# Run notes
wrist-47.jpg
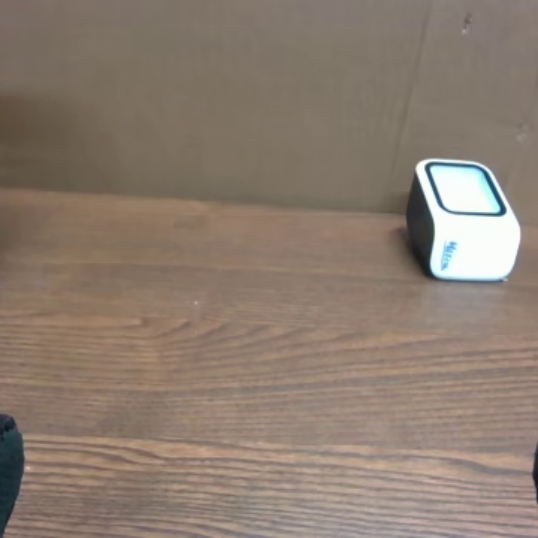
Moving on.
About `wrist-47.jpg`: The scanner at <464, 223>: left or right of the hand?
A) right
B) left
A)
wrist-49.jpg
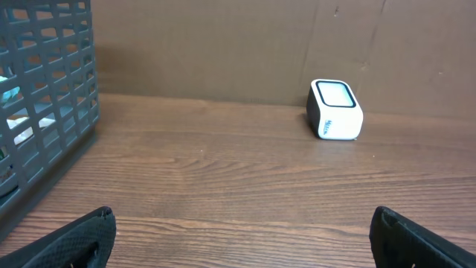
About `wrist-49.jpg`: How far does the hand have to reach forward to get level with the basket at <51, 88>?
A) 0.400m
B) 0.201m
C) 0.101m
B)
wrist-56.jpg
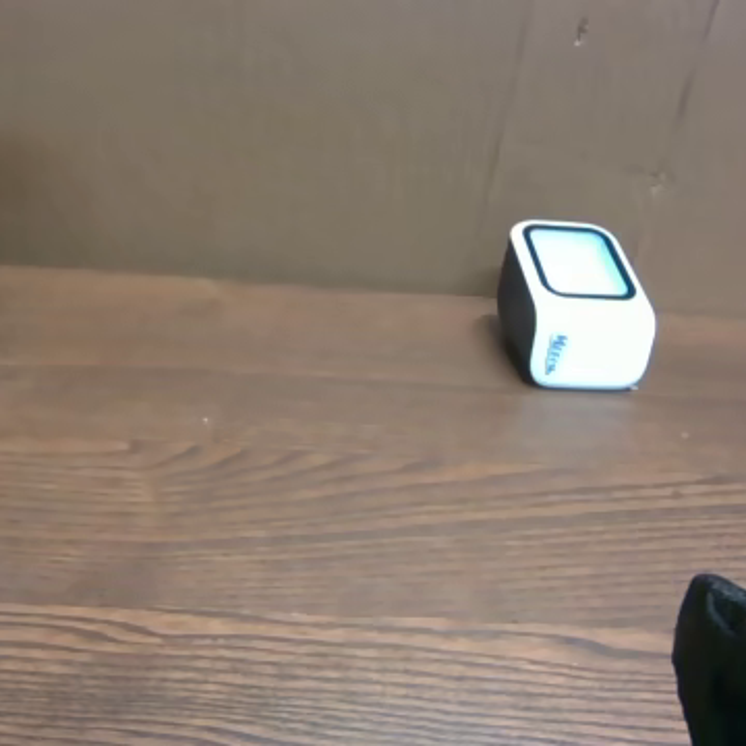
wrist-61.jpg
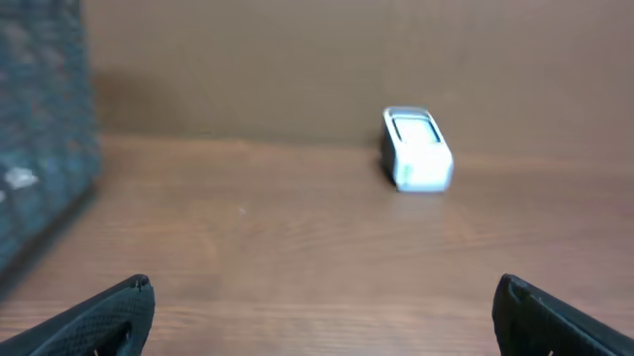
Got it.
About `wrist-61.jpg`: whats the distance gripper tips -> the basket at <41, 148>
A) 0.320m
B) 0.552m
A)
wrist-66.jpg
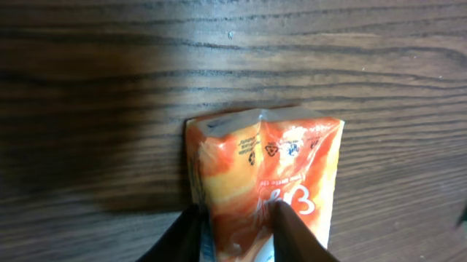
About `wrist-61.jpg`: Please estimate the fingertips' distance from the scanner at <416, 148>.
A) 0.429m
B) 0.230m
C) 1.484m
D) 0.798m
A)
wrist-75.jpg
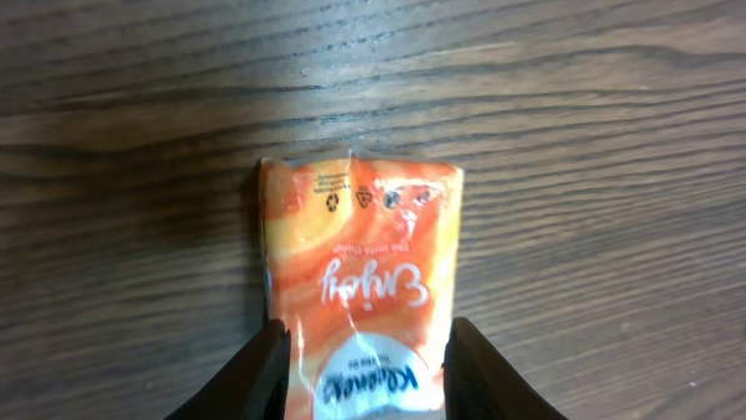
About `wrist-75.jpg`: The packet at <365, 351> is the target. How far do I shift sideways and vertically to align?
Right: 0.002m and down: 0.012m.
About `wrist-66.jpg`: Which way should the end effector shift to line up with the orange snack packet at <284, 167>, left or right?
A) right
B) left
A)
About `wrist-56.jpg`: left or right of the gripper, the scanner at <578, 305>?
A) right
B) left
A)
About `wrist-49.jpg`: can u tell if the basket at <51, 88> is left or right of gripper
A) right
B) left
B)
